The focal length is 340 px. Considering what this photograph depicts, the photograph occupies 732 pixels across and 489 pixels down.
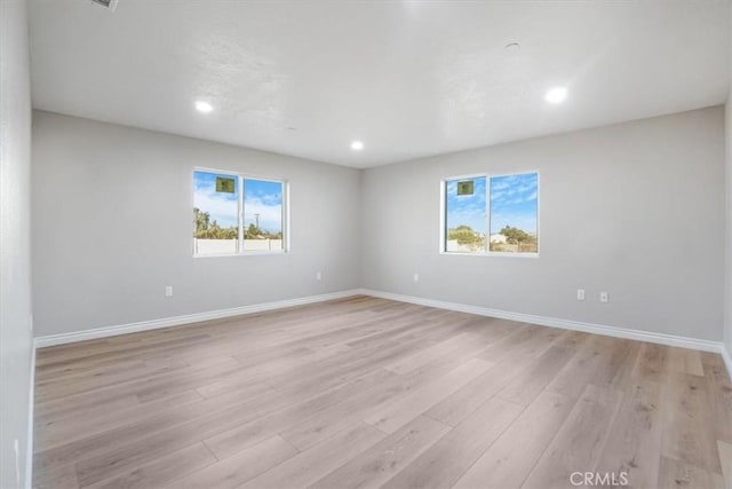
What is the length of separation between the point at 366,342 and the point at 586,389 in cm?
199

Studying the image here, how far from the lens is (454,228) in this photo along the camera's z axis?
542cm

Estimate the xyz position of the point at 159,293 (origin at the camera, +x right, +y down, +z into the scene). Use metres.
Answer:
(-2.55, 0.61, 4.21)

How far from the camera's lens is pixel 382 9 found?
1.95m

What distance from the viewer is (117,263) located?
391cm

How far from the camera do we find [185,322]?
4.40 m

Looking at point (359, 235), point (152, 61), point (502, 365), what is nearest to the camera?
point (152, 61)

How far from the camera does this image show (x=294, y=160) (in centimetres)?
558

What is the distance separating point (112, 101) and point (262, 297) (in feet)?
9.93

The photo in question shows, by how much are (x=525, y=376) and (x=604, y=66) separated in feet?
8.10

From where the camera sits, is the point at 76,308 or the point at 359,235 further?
the point at 359,235

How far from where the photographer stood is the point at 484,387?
260cm

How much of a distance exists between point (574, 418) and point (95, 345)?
4.38m

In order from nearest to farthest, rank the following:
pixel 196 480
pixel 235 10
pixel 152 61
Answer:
pixel 196 480
pixel 235 10
pixel 152 61

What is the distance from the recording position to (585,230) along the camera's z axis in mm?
4059

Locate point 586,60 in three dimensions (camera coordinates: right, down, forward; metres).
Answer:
(1.59, -1.33, 2.46)

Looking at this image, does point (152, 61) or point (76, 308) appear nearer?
point (152, 61)

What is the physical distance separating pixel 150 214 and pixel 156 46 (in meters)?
2.38

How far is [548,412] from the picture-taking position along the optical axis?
2.23 meters

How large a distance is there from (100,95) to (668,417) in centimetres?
509

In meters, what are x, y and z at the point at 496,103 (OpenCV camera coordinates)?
(1.26, -1.35, 3.28)

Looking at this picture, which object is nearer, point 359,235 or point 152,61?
point 152,61

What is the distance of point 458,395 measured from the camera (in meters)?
2.47
